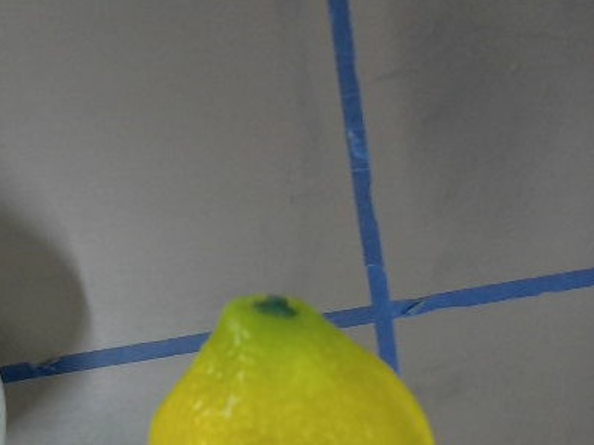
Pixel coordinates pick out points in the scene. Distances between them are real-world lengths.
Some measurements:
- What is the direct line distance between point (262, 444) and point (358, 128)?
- 24.5 cm
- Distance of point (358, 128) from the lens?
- 35.6 cm
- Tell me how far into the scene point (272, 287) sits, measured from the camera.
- 36.8 cm
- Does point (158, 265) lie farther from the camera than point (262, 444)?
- yes
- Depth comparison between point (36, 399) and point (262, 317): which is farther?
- point (36, 399)
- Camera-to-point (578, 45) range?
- 35.8 cm
